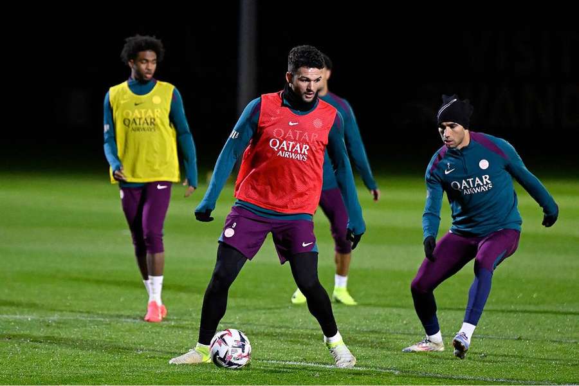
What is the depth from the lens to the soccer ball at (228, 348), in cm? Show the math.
Edges: (210, 348), (251, 348)
Actual size across the view ≈ 25.2 cm
Size in pixels = 251 - 210 = 41 px
Focal length ≈ 2320 px
Distance = focal length · actual size / size in pixels = 2320 · 25.2 / 41 = 1426.0 cm
